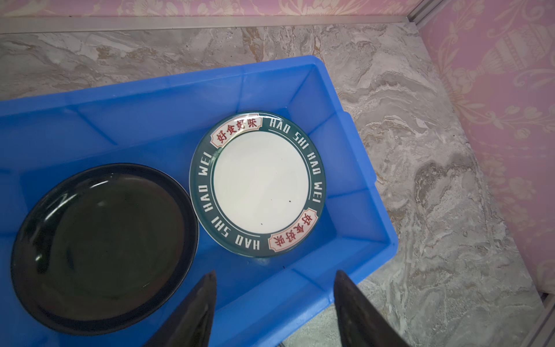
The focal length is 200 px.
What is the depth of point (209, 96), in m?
0.218
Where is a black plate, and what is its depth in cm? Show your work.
Position in the image: (102, 246)
Edges: (76, 174), (131, 325)
Size in pixels = sqrt((131 - 76)**2 + (325 - 174)**2) = 161 px
True size ~ 14.6 cm
Depth = focal length * true size / size in pixels = 200 * 14.6 / 161 = 18.1 cm
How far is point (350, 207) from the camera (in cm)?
26.2
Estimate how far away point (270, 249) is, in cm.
24.1
